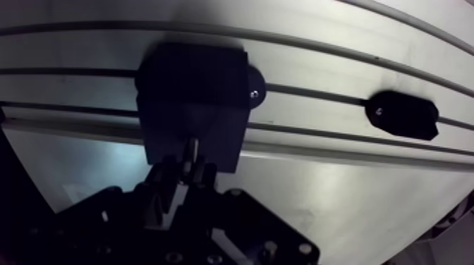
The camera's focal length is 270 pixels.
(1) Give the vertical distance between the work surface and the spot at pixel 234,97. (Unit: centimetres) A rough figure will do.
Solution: It's 7 cm up.
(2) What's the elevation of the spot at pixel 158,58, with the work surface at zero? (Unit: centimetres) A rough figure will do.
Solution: It's 3 cm up.
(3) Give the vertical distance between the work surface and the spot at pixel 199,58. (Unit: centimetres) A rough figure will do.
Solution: Its height is 2 cm.
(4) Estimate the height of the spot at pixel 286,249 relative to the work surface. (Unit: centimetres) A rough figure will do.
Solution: It's 17 cm up.
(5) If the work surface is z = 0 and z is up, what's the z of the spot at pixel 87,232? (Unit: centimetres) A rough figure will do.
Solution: Its height is 17 cm.
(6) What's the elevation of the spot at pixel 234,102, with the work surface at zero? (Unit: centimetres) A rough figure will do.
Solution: It's 7 cm up.
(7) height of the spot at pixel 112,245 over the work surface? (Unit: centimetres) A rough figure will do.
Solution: Its height is 18 cm.
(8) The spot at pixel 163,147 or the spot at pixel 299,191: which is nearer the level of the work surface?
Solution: The spot at pixel 299,191 is lower.
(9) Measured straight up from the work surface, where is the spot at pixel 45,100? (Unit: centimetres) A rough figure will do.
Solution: Its height is 0 cm.
